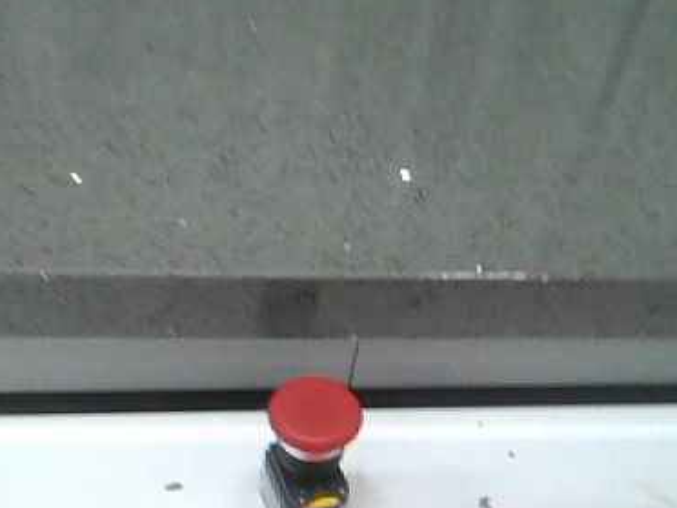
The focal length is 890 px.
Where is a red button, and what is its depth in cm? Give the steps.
Pixel: (315, 412)
Edges: (270, 415), (361, 415)
Size in the image = 361 - 270 = 91 px
Actual size: about 3.6 cm
Distance = focal length * actual size / size in the image = 890 * 3.6 / 91 = 35.2 cm
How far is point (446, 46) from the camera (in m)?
0.55
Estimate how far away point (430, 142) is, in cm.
46.8
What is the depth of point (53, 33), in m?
0.53
